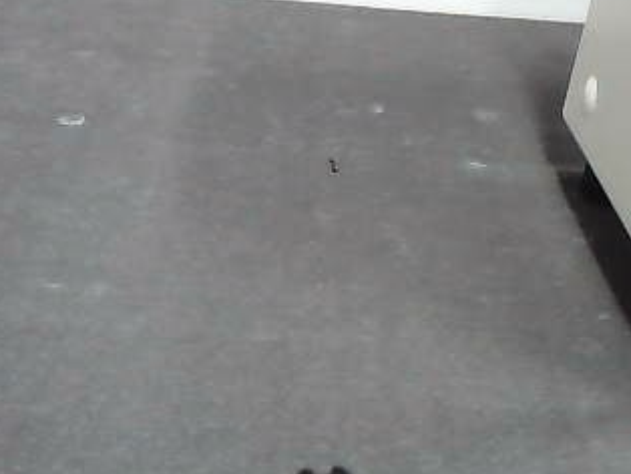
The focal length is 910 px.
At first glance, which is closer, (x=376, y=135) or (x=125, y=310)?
(x=125, y=310)

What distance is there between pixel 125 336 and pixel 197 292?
4.0 centimetres

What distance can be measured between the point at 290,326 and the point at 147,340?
0.055m

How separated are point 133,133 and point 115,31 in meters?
0.161

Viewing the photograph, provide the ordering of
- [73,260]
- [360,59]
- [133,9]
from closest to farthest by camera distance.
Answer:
[73,260] < [360,59] < [133,9]

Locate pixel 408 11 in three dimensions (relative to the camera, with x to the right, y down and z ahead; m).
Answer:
(0.072, -0.175, 0.715)

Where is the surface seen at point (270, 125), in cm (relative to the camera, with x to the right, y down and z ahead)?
(-2.5, -6.2, 51.2)

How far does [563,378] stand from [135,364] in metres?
0.158

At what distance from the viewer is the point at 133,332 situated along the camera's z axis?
0.342 metres

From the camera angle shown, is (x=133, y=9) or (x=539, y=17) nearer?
(x=133, y=9)

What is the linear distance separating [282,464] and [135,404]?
0.056 metres

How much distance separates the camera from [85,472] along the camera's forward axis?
27.9 cm

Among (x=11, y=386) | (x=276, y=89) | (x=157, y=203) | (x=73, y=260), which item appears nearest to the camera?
(x=11, y=386)

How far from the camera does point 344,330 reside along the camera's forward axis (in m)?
0.353

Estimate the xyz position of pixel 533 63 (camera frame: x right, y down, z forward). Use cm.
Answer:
(15.1, -12.0, 63.6)

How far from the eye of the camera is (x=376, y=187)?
46.0 cm

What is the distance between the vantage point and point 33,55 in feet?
1.882

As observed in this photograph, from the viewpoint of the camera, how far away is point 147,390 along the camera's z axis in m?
0.315

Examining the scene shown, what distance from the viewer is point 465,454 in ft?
0.981

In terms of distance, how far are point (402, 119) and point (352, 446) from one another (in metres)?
0.278

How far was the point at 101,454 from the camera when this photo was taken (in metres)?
0.286

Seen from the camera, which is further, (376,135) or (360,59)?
(360,59)

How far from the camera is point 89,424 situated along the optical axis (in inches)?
11.71
